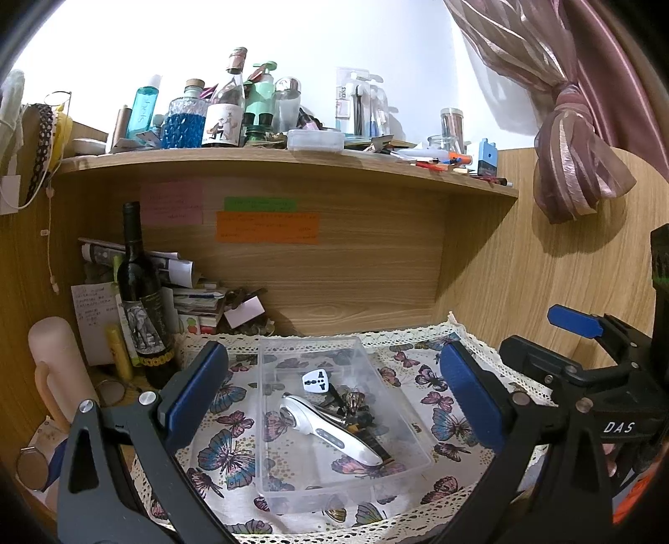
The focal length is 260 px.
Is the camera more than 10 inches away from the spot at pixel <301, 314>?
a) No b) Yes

b) Yes

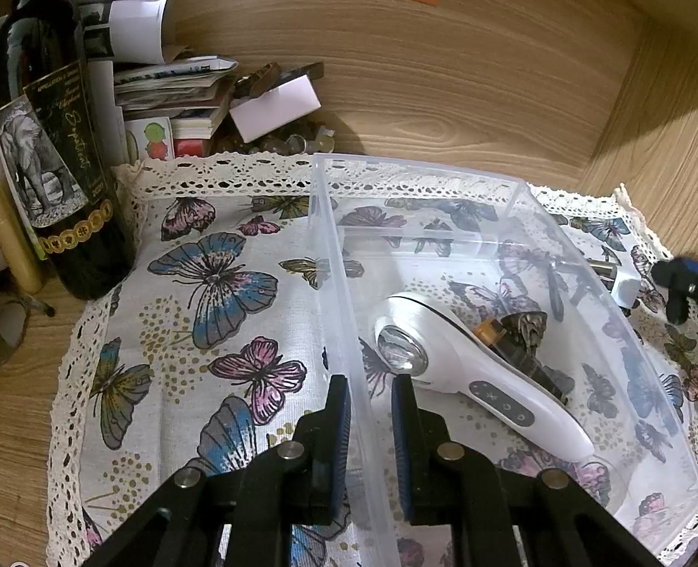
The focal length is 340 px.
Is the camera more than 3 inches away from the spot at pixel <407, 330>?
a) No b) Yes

b) Yes

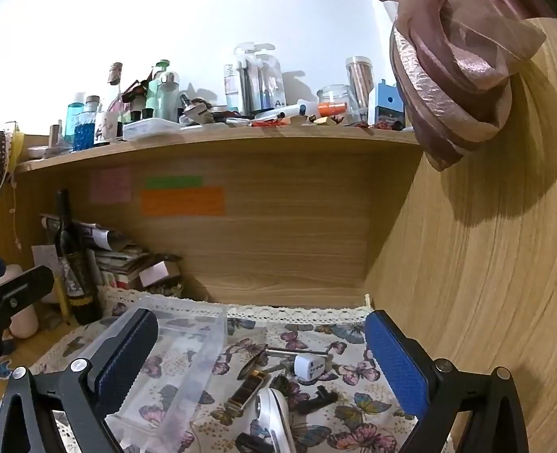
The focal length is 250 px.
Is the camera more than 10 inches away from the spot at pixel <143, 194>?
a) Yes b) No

a) Yes

